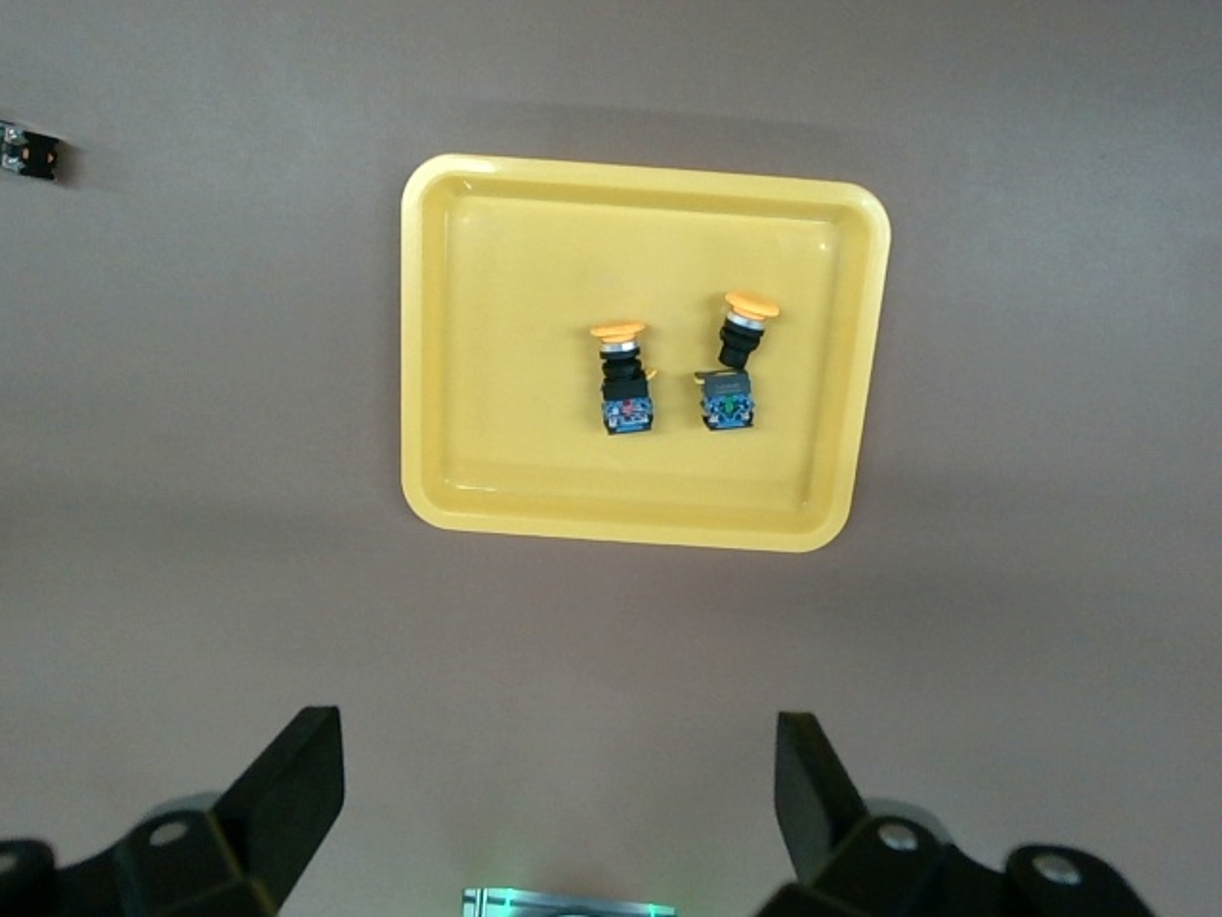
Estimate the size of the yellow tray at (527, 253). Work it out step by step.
Physical size ≈ 33.0 cm
Edges: (402, 338), (869, 370)
Size in the image = √((869 − 402)² + (370 − 338)²) = 468 px
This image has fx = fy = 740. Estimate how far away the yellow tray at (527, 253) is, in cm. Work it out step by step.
Distance from the camera = focal length × physical size / size in the image = 740 × 33.0 / 468 = 52.2 cm
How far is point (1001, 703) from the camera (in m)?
0.614
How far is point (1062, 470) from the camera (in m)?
0.565
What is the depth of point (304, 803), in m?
0.131
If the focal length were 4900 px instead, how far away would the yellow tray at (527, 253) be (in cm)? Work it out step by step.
Distance from the camera = focal length × physical size / size in the image = 4900 × 33.0 / 468 = 345.5 cm
